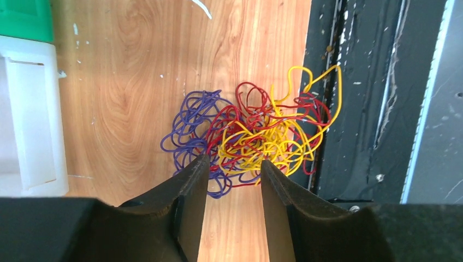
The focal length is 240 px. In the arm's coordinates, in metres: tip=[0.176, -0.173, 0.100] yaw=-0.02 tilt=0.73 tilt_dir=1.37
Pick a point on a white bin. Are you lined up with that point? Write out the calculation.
White bin: pixel (33, 158)
Where the gripper would land if it went straight down: (224, 144)
Error right in the picture ≈ -0.145 m
Error up in the picture ≈ -0.007 m
Picture right, in the arm's axes = (cos(yaw), sin(yaw)) = (cos(-0.02), sin(-0.02)) = (1.000, -0.020)
Picture up, in the arm's axes = (-sin(yaw), cos(yaw)) = (0.020, 1.000)
Move = error right * picture right + error up * picture up = -0.145 * (1.000, -0.020) + (-0.007) * (0.020, 1.000) = (-0.145, -0.004) m
Goal = tip + move = (0.176, -0.173) + (-0.145, -0.004) = (0.031, -0.177) m
Distance to move = sqrt((-0.145)^2 + (-0.004)^2) = 0.145 m
Lined up (within 0.02 m)? 0.145 >= 0.02, so no
